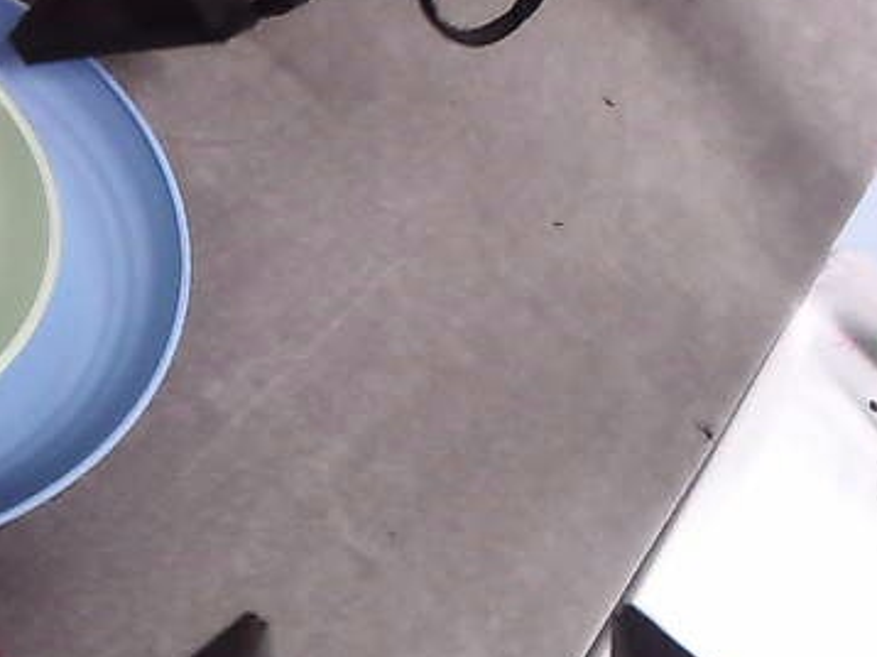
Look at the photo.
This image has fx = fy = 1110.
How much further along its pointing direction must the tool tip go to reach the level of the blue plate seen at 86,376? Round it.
Around 8 in forward.
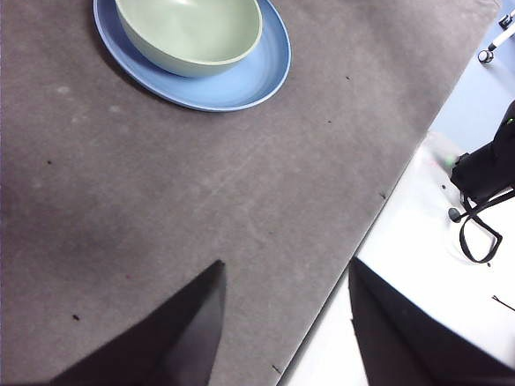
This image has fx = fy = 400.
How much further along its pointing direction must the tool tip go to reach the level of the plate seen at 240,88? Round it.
Around 13 in forward.
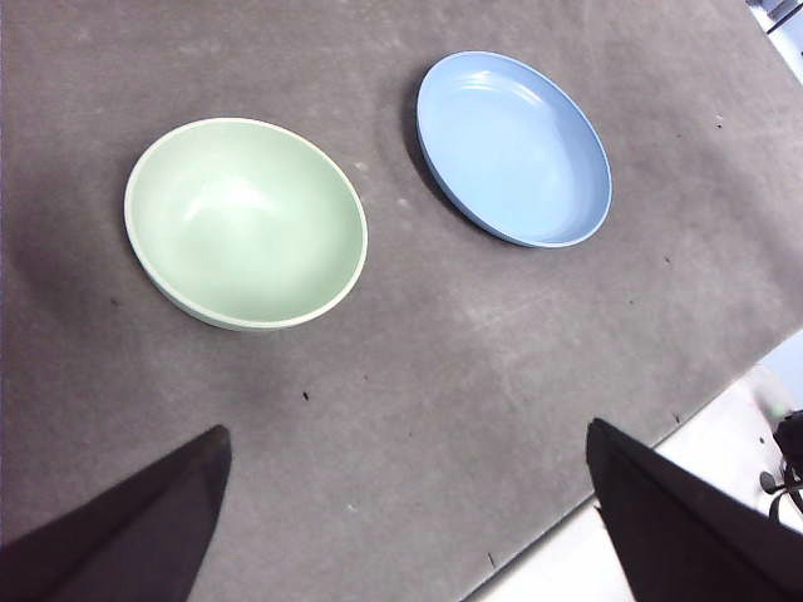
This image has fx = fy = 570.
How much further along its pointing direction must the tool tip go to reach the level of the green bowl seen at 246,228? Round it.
Around 10 in forward.
